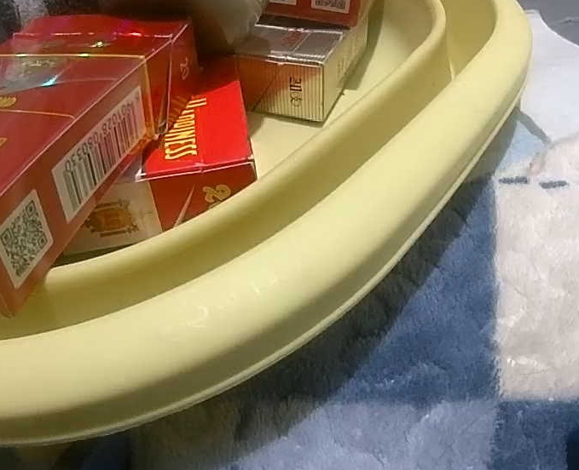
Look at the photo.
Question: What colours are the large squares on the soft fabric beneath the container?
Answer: The squares are blue and off-white.

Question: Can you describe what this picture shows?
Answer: A pale yellow plastic basin holding several small boxes, mostly red, rests on a soft blue and off-white checked fabric.

Question: depth from camera for the pale yellow basin at [205, 324]
A rough figure will do.
Answer: 9 centimetres

Question: Compared with the point at [30, 111], is the point at [303, 116] farther from the camera? (Y/N)
Answer: Y

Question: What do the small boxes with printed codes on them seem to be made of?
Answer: They seem to be made of thin cardboard, at least some with a shiny wrapping.

